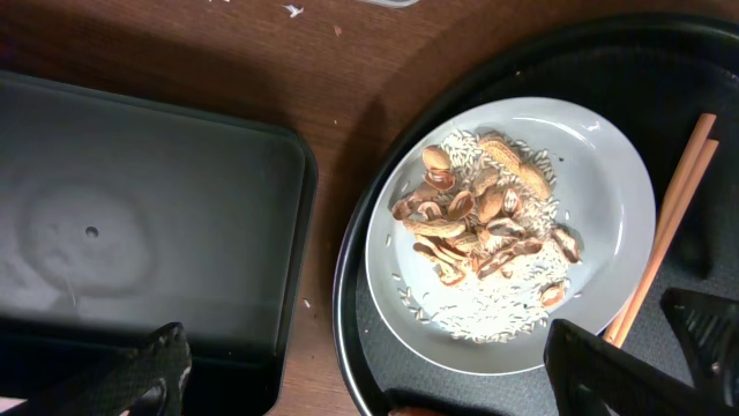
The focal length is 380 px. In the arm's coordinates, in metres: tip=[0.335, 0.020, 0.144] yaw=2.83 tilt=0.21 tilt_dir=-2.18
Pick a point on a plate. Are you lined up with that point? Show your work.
Plate: at (612, 208)
Where the gripper would land: (355, 211)
Gap right in the picture ≈ 0.173 m
Gap up in the picture ≈ -0.004 m
Picture right, in the arm's axes = (cos(yaw), sin(yaw)) = (cos(2.83), sin(2.83)) = (-0.952, 0.307)
Picture up, in the arm's axes = (-sin(yaw), cos(yaw)) = (-0.307, -0.952)
Move = gap right × picture right + gap up × picture up = 0.173 × (-0.952, 0.307) + (-0.004) × (-0.307, -0.952) = (-0.163, 0.057) m
New position = tip + move = (0.335, 0.020) + (-0.163, 0.057) = (0.172, 0.077) m
Length of the move = √((-0.163)² + 0.057²) = 0.173 m
Lined up (within 0.02 m)? 0.173 ≥ 0.02, so no
